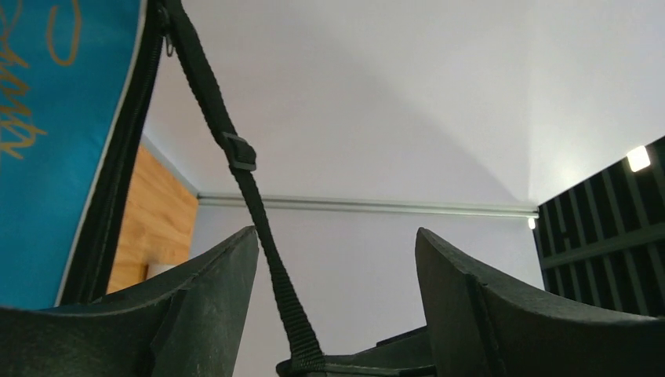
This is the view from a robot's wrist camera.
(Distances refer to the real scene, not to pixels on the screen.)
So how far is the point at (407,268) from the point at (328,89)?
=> 58.3 centimeters.
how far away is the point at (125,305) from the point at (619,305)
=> 303.8 centimeters.
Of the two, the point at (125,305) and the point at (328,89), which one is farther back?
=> The point at (328,89).
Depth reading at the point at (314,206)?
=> 94.5 centimeters.
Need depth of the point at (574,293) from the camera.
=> 260.9 centimeters.
